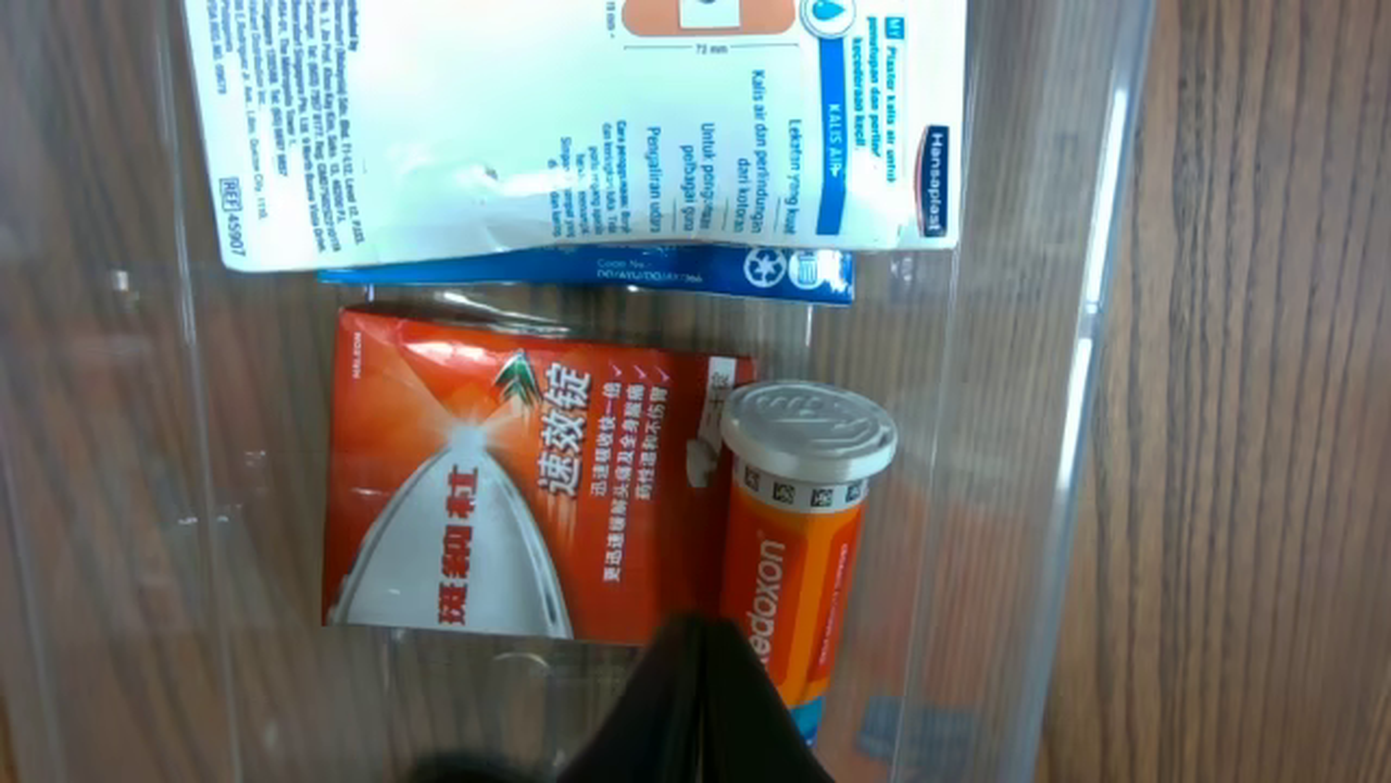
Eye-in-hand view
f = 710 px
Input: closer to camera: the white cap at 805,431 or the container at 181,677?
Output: Measured from the camera, the closer of the white cap at 805,431 and the container at 181,677 is the white cap.
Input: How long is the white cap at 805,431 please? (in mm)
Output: Physically, the white cap at 805,431 is about 34 mm in length.
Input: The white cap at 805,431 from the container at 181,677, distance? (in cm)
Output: A string stretched from the white cap at 805,431 to the container at 181,677 would measure 18.1 cm.
